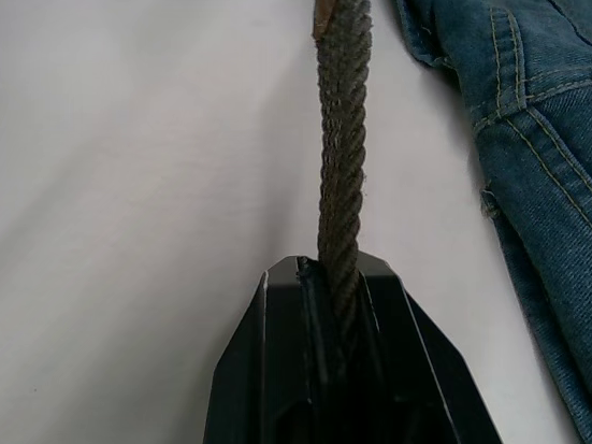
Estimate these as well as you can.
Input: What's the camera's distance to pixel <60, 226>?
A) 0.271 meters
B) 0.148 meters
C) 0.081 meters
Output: B)
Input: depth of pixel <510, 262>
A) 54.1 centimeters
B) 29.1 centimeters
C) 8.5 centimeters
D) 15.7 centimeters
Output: D)
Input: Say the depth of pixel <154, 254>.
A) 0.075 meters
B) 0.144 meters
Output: B)
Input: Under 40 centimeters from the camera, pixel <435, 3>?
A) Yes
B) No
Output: A)
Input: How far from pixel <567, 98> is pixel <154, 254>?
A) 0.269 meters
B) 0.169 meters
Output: B)
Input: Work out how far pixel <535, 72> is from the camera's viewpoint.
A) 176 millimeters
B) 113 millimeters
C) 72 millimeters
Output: A)
